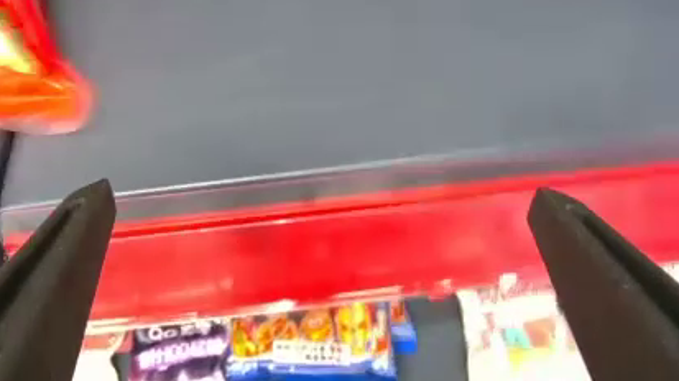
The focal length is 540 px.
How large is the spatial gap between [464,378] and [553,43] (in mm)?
415

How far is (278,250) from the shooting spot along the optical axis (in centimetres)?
17.3

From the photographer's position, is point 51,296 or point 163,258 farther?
point 163,258

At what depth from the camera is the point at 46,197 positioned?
171mm

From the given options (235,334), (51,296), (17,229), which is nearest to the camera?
(51,296)

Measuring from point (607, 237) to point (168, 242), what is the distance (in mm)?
122

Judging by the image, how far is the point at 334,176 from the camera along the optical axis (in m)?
0.175

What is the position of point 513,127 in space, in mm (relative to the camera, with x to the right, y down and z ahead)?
(57, -21, 187)

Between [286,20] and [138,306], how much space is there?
0.126 m

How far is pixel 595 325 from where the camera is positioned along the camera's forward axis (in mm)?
106

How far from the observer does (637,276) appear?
103 mm

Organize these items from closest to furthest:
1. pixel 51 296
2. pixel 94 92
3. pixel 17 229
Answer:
1. pixel 51 296
2. pixel 17 229
3. pixel 94 92

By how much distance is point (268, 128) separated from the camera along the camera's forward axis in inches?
7.38

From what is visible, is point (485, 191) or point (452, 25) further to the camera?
point (452, 25)

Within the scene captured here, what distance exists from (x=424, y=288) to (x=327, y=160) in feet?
0.185

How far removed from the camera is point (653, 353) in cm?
9.0

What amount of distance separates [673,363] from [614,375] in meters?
0.016

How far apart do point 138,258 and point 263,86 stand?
0.077 m

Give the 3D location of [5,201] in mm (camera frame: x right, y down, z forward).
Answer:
(-113, 3, 170)

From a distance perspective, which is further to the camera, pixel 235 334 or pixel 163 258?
pixel 235 334

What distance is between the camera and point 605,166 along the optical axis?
18.2cm

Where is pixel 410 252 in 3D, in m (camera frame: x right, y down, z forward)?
(0.023, 0.021, 0.180)

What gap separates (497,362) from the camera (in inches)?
20.84
